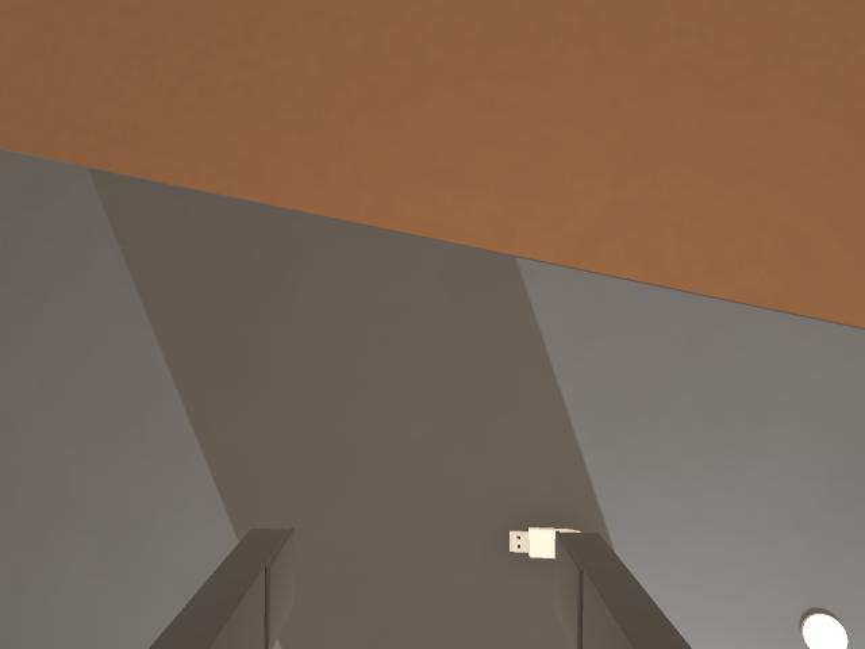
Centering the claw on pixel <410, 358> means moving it 12 mm to the left and 34 mm up.
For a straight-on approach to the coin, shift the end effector 219 mm to the right and 109 mm down.
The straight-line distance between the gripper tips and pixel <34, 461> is 430 mm.
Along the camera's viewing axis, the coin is 273 mm out.
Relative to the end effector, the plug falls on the right.
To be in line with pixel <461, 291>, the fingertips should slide 26 mm to the right.
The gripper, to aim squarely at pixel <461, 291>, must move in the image up.
